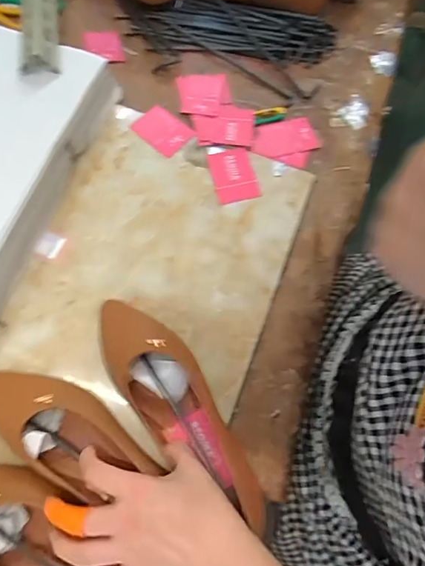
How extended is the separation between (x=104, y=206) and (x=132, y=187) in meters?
0.043

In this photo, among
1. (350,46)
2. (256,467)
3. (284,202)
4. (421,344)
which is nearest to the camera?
(421,344)

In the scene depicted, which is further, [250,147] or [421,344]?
[250,147]

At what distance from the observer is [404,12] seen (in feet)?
2.269

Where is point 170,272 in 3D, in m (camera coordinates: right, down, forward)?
(-0.050, -0.014, 0.495)

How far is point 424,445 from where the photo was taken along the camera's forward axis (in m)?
0.266

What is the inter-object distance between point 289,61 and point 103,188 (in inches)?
13.95

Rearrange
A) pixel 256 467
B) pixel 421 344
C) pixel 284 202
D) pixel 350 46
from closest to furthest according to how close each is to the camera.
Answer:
pixel 421 344 → pixel 256 467 → pixel 284 202 → pixel 350 46

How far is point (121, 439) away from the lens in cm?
41.2

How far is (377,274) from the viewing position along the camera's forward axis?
587mm

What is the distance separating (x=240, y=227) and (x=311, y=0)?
0.406 meters

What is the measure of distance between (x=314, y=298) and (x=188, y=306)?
151 mm

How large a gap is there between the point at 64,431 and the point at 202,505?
0.533 ft

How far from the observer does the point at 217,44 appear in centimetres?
62.1

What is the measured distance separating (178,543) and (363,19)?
76.9 centimetres

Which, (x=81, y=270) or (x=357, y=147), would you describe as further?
(x=357, y=147)

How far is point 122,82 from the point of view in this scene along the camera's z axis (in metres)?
0.586

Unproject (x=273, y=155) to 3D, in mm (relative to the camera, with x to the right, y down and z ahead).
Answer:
(81, -173, 560)

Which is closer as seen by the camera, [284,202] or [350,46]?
[284,202]

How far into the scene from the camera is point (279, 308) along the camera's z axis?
0.501 m

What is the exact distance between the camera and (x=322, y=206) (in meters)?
0.544

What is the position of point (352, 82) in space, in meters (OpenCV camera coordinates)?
(0.210, -0.303, 0.627)

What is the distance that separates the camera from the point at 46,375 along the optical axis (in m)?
0.442
